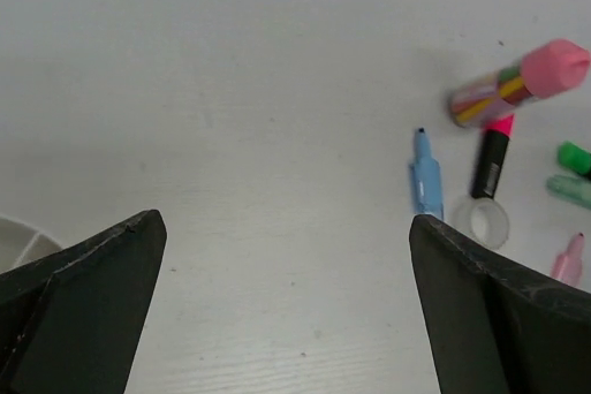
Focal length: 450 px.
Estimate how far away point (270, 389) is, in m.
0.343
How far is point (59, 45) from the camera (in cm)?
33.9
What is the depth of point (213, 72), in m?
0.378
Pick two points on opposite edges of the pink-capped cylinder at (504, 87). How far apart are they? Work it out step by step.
Real size ≈ 13.1 cm
Endpoints: (449, 110), (589, 54)
Size in the image = √((589 - 449)² + (110 - 54)²) = 151 px
